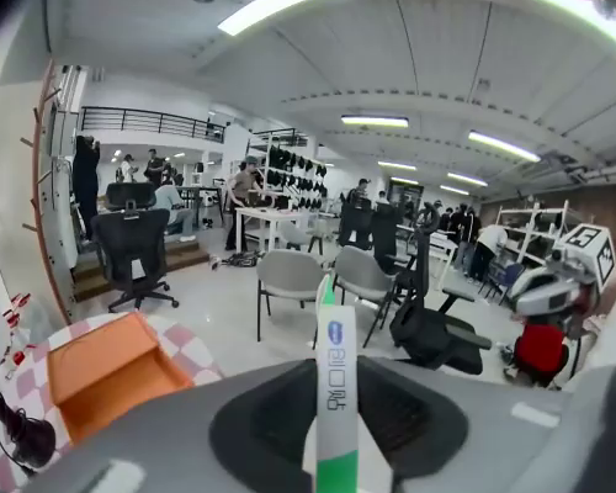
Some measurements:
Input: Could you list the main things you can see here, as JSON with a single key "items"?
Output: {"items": ["white and green packet", "gripper jaws", "orange container", "checked table covering", "office chairs", "grey chairs", "white tables", "people", "shelves", "ceiling lights", "balcony railing"]}
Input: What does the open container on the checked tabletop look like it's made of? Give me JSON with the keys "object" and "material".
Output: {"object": "open orange container", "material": "it looks like plastic"}
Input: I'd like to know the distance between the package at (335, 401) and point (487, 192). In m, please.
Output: 6.31 meters.
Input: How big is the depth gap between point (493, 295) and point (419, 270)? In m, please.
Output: 1.65 meters.
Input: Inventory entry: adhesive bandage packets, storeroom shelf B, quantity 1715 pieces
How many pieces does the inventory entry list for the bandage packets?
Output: The entry lists 1715 pieces.
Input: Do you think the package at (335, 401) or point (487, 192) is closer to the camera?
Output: The package at (335, 401).
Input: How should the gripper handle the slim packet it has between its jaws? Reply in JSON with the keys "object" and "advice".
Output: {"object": "slim white and green packet", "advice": "Hold it with a light, steady grip so it is not crushed or bent, and keep it upright until it is set down."}
